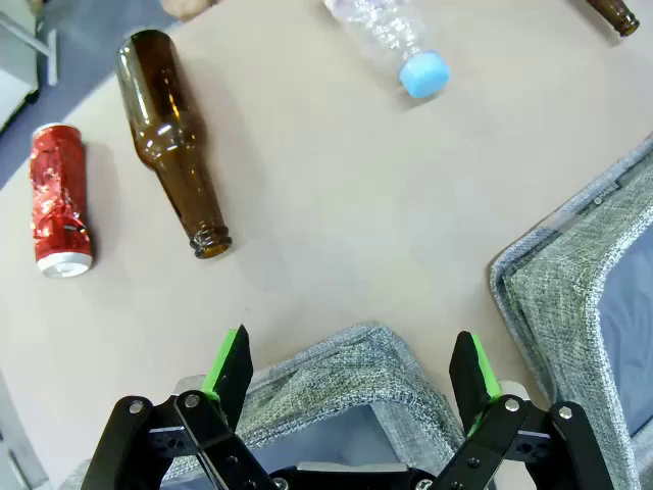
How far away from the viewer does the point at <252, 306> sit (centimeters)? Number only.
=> 25.1
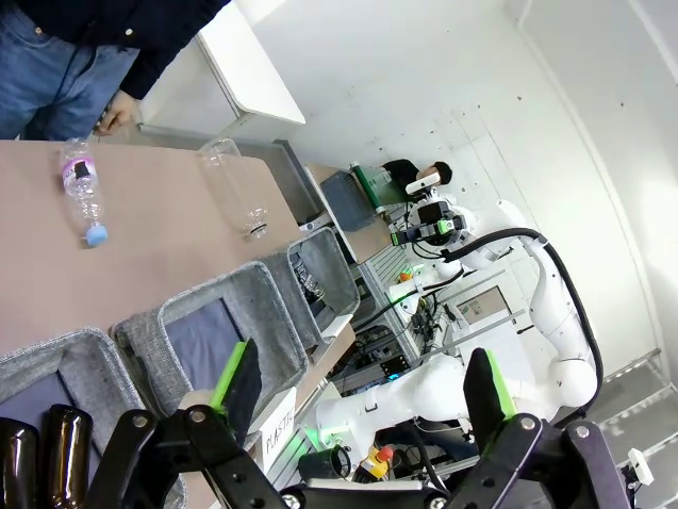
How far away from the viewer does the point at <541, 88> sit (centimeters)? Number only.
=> 237.9
